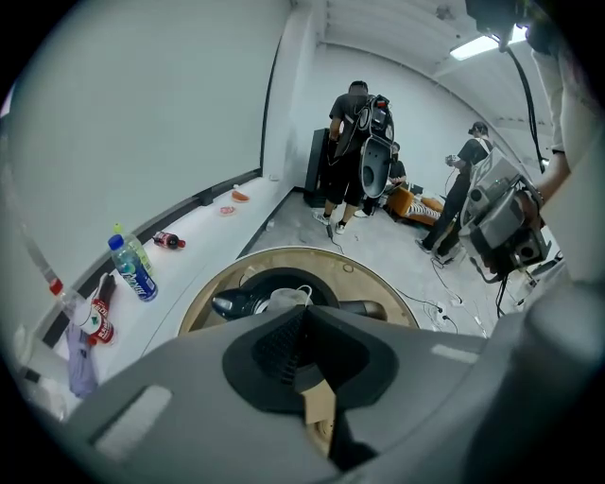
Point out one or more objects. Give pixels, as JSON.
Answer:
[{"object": "white tea bag", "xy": [287, 300]}, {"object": "teapot", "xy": [235, 302]}]

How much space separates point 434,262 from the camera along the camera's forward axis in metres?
1.381

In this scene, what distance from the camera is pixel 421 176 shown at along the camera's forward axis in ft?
7.517

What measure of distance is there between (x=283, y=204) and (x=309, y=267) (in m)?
1.712

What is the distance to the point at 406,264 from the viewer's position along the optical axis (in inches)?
50.85

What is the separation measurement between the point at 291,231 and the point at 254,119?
1.172 meters

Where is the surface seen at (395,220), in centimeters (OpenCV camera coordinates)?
(160.4, -30.8, 224.5)

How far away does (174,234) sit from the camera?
17.93 inches

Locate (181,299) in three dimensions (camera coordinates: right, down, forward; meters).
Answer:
(-0.421, 0.209, 0.379)

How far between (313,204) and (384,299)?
1935 millimetres

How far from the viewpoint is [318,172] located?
1.944 meters

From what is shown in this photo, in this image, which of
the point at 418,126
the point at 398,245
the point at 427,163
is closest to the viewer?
the point at 398,245

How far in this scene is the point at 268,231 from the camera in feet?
4.652

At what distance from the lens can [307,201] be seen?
2284 millimetres

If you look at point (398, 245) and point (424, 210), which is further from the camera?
point (424, 210)

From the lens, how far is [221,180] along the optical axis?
34.60 inches

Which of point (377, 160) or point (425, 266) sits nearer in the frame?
point (377, 160)

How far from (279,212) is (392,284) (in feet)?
4.929
